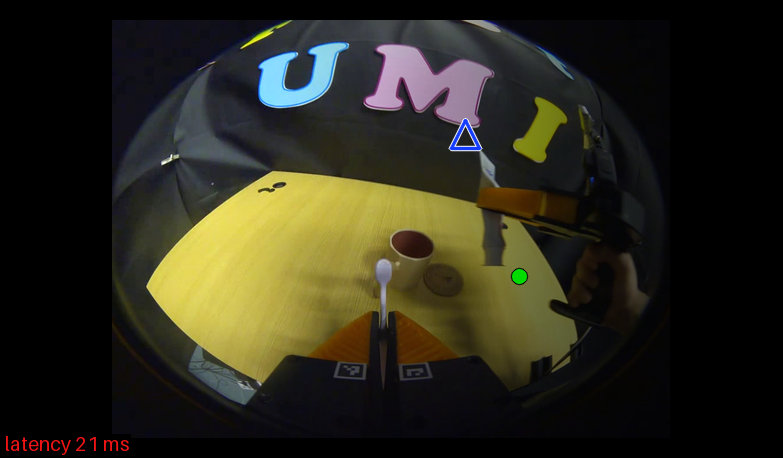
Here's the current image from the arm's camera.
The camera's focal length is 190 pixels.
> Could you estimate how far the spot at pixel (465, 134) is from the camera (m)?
Depth: 0.484 m.
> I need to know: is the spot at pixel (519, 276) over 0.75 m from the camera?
No.
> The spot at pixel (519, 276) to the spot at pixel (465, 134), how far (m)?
Approximately 0.500 m.
